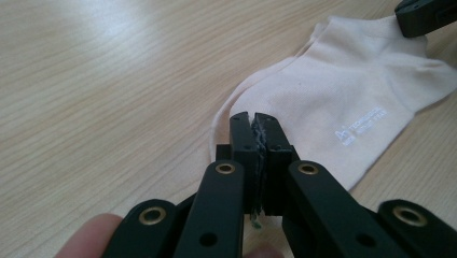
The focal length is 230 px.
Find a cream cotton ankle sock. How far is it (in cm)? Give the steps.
Pixel: (343, 94)
Endpoints: (284, 60), (377, 157)
Size in pixels = sqrt((377 - 284)^2 + (157 - 60)^2) = 134 px
True size ≈ 8.9 cm
Distance from the camera = focal length * true size / size in pixels = 230 * 8.9 / 134 = 15.3 cm
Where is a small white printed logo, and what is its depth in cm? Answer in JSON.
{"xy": [351, 131], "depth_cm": 13.4}
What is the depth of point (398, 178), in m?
0.137
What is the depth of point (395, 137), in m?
0.147
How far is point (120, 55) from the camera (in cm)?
16.7
